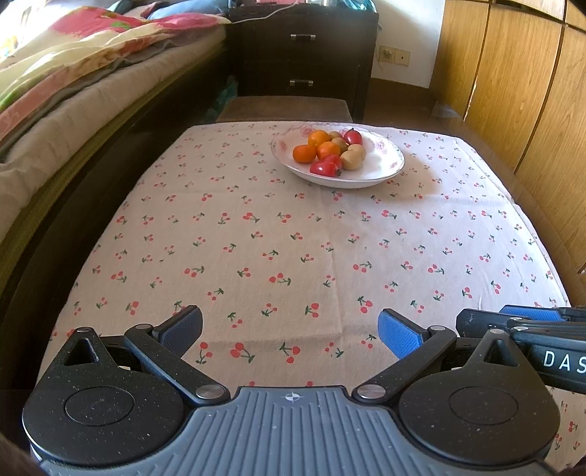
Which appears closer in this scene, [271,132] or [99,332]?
[99,332]

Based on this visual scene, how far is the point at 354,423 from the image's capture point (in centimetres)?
5.0

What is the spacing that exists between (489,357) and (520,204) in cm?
95.2

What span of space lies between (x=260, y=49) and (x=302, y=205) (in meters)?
0.898

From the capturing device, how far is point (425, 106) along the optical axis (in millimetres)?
1285

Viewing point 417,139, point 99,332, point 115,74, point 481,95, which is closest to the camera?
point 99,332

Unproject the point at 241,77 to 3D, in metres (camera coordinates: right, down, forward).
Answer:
(-0.206, -0.688, 0.936)

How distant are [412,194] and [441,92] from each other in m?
1.242

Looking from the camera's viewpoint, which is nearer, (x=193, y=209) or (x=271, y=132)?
(x=193, y=209)

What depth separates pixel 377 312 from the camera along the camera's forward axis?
227 mm

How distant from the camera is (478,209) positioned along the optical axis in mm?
327

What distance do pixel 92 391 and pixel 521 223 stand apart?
47.3cm

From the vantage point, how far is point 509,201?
0.342 meters

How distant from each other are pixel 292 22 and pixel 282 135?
76.5 cm

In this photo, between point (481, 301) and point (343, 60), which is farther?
point (343, 60)

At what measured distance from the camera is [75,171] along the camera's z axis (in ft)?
0.881

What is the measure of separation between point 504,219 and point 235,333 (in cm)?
39.1

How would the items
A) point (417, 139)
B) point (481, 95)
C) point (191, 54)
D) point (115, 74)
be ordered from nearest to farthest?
point (115, 74)
point (417, 139)
point (191, 54)
point (481, 95)

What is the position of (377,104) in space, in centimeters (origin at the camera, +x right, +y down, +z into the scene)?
(45.0, -76.1, 125.6)

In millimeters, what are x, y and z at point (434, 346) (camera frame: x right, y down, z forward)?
(48, 33, 79)

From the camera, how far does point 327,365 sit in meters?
0.196

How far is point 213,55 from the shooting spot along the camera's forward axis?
699 millimetres

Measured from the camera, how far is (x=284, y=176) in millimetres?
361
